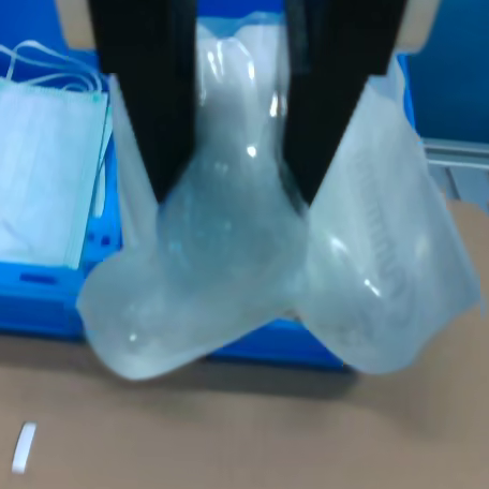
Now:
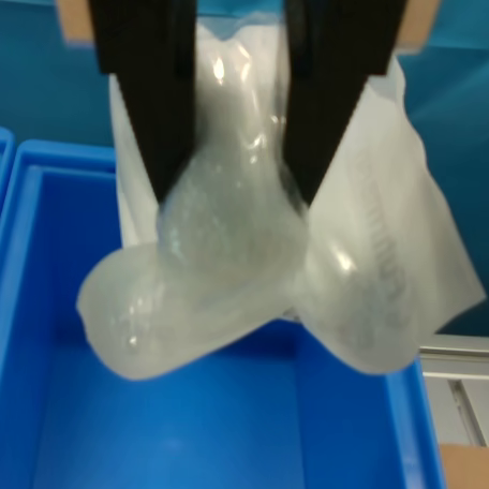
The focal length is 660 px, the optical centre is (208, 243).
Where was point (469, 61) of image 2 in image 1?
out of view
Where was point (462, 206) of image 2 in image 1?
[462, 52]
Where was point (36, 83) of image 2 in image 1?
out of view
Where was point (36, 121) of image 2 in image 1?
out of view
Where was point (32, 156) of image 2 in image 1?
out of view
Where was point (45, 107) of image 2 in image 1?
out of view
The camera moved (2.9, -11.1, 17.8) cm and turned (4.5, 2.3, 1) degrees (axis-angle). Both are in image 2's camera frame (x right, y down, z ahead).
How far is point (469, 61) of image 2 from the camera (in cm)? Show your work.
Match in image 1: out of view, so can't triangulate
Depth by eye ≈ 40.9 cm
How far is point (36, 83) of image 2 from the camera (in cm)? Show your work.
Match in image 1: out of view, so can't triangulate
Depth by eye ≈ 42.3 cm
